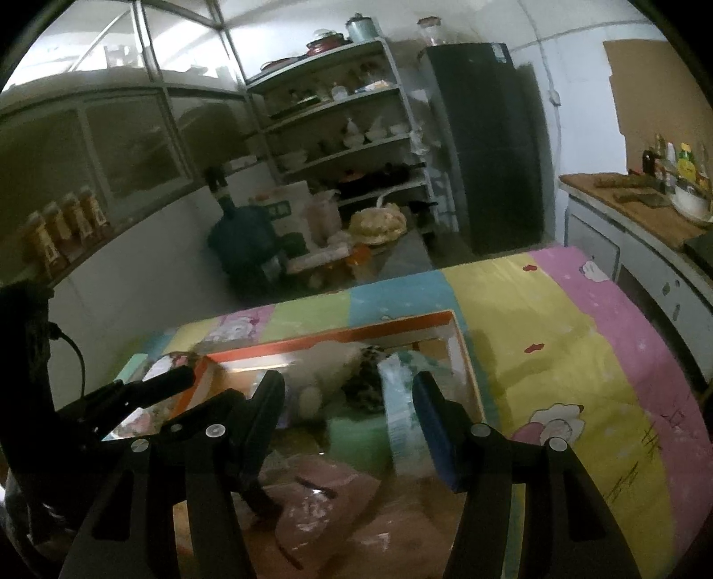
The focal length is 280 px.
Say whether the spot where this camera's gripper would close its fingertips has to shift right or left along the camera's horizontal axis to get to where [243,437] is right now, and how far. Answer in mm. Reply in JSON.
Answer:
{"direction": "left", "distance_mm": 34}

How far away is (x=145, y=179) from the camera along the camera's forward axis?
0.76 meters

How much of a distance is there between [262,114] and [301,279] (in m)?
1.59

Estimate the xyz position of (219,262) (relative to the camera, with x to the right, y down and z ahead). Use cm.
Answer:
(-54.8, -16.9, 103.9)

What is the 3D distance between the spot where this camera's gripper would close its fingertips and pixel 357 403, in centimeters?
6.7

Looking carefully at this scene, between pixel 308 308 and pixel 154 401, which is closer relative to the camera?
pixel 154 401

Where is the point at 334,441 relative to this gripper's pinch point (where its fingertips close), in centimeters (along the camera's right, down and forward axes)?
(-1.1, 5.1, 3.1)

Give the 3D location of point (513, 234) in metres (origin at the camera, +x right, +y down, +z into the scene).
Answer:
(1.180, -0.500, 1.705)

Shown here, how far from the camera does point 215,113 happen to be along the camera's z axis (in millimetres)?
1271

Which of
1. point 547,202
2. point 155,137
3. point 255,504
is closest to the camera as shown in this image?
point 255,504

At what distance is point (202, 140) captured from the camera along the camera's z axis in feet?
3.74

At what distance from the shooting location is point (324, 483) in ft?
0.42

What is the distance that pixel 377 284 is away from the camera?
0.39 meters

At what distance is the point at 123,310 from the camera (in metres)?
0.56

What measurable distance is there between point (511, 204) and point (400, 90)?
1.06 meters

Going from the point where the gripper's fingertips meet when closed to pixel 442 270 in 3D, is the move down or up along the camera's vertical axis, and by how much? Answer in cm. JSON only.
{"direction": "up", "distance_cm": 8.2}

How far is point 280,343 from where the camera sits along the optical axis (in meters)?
0.28

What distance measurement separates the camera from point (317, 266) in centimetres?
99.9

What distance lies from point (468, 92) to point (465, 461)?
1807 millimetres

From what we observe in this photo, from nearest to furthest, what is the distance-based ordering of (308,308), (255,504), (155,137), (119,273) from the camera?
(255,504) → (308,308) → (119,273) → (155,137)

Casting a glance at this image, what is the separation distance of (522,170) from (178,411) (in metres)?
2.04

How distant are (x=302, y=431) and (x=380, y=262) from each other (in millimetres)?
924

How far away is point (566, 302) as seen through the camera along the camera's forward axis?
0.23 meters

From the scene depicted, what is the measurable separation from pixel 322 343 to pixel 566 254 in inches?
13.54

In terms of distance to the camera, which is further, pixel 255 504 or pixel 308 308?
pixel 308 308

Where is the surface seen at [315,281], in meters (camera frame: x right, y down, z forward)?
(-0.134, -0.083, 1.030)
